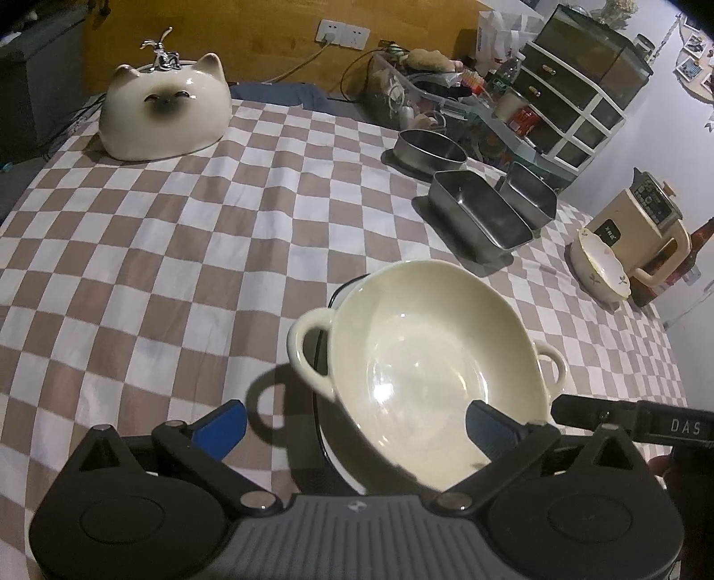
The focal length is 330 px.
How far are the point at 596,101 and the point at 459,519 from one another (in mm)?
1019

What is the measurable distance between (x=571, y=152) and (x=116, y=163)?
109.4 cm

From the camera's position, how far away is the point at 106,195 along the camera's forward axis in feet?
0.88

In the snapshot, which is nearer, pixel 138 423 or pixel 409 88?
pixel 138 423

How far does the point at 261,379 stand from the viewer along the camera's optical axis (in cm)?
23.9

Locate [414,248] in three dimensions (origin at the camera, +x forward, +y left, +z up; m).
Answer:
(0.361, -0.065, 0.087)

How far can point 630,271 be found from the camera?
49.8 centimetres

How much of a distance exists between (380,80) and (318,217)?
32.96 inches

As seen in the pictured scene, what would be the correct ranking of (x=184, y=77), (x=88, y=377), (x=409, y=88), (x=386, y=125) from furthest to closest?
(x=386, y=125) > (x=409, y=88) > (x=184, y=77) > (x=88, y=377)

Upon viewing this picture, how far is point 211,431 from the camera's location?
0.349 ft

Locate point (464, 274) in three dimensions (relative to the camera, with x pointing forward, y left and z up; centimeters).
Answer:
(27.0, -9.2, 4.5)

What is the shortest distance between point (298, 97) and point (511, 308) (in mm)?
910

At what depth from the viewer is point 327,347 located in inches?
8.12

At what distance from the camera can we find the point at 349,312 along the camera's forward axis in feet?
0.74

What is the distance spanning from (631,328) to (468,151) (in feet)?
2.41

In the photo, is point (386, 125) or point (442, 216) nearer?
point (442, 216)

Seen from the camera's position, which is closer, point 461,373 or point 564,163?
point 461,373

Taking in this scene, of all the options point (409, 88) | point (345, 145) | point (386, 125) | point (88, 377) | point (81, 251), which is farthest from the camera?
point (386, 125)

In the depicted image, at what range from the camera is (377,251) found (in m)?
0.34

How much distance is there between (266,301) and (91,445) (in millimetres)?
210

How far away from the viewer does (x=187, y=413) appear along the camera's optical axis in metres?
0.21

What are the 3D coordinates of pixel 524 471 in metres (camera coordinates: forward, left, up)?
(0.070, -0.042, -0.036)

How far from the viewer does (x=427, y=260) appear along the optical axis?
261 millimetres
